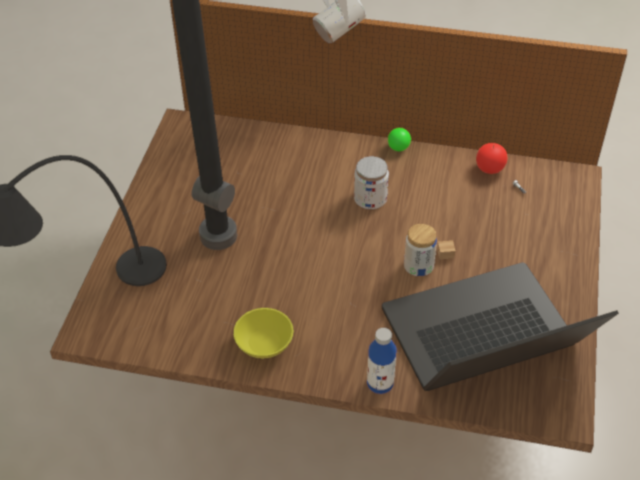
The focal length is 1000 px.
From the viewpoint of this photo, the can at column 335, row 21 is 7.8 feet away.
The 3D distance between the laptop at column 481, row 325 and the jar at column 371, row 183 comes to 1.4 feet.
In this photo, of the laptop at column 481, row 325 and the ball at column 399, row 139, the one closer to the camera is the laptop.
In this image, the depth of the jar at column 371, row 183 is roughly 7.5 feet.
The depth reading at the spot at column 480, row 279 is 7.2 feet.
